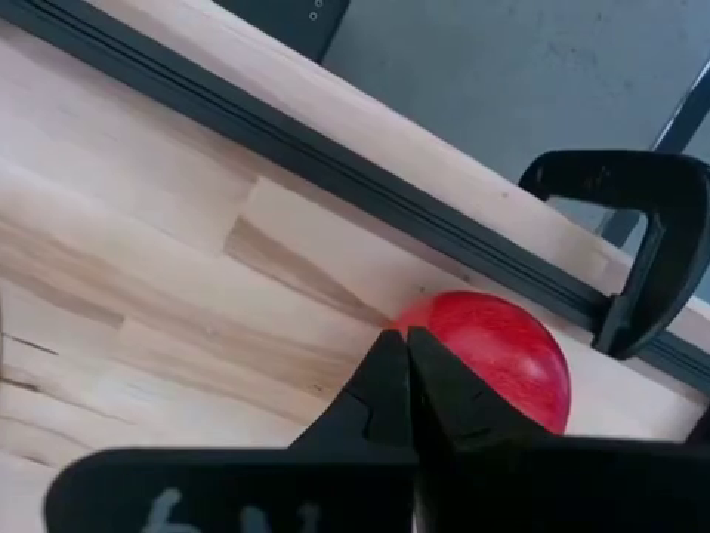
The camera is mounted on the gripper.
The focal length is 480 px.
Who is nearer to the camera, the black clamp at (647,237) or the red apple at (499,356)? The red apple.
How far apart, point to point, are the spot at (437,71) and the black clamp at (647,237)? 74 cm.
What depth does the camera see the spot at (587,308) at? 24 cm.
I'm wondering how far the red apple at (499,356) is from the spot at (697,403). 18 cm.
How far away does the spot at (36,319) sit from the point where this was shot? 21 cm.
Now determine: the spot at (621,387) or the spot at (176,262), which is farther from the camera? The spot at (621,387).
